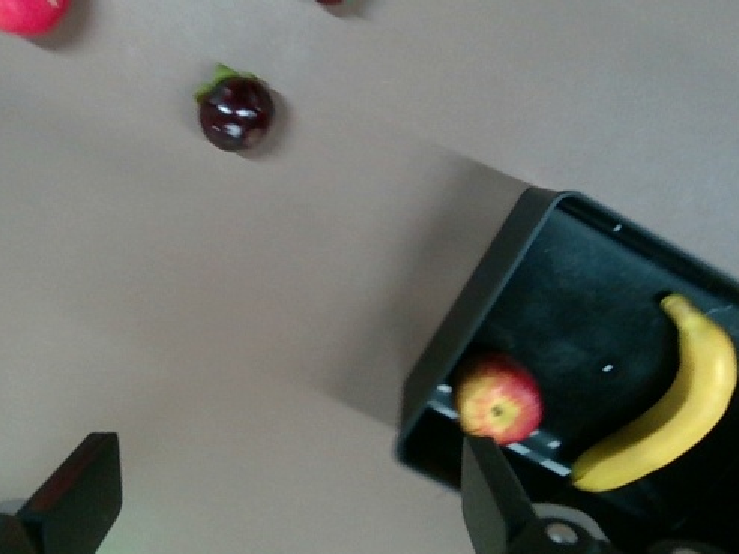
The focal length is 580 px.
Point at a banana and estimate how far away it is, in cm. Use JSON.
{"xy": [648, 443], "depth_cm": 49.0}
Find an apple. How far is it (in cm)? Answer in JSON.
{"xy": [497, 401], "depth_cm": 46.6}
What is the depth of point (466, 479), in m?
0.15
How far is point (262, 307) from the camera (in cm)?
53.3
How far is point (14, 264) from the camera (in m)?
0.54
